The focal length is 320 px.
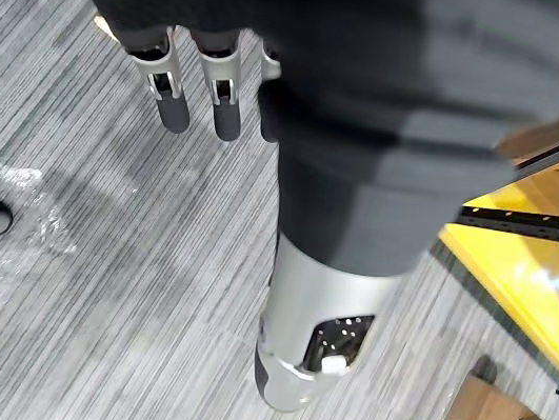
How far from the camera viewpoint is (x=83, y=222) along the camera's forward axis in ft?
1.825

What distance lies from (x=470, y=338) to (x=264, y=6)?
126.6cm

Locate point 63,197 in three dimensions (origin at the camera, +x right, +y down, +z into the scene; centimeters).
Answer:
(-37.5, -2.2, 54.3)

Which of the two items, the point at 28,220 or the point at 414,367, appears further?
the point at 414,367

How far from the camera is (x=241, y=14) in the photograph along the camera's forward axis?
73mm

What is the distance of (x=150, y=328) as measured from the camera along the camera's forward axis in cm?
61.2

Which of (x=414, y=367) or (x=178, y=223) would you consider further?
(x=414, y=367)

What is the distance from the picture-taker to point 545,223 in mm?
479

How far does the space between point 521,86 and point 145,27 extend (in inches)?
3.58

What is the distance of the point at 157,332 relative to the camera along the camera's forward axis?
2.024 feet

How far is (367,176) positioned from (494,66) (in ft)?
0.099

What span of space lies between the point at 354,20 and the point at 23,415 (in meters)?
0.761

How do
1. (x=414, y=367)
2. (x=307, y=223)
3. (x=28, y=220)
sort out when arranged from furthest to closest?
1. (x=414, y=367)
2. (x=28, y=220)
3. (x=307, y=223)

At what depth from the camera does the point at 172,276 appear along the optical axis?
2.055 feet

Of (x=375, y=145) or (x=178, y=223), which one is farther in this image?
(x=178, y=223)

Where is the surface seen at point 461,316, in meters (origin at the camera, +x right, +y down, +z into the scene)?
(0.573, 0.335, 1.028)

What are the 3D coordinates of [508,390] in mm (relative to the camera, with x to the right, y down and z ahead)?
(866, 681, 1231)

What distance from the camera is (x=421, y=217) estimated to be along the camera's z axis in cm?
7.8

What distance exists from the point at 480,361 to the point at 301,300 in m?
1.301

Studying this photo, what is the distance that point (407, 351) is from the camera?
35.82 inches

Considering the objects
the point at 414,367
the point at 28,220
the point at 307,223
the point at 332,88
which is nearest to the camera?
the point at 332,88

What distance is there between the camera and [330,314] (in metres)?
0.112
